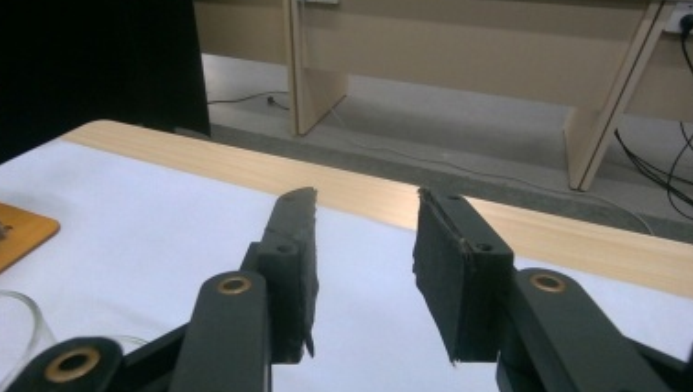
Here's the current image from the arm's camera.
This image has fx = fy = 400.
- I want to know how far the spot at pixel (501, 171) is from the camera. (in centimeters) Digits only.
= 168.8
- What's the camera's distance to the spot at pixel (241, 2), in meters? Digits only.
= 1.626
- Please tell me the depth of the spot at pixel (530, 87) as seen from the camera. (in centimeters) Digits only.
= 143.3
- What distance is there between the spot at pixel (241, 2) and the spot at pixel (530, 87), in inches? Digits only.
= 46.6
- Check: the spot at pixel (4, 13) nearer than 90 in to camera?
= Yes
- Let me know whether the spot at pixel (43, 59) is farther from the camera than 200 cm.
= No
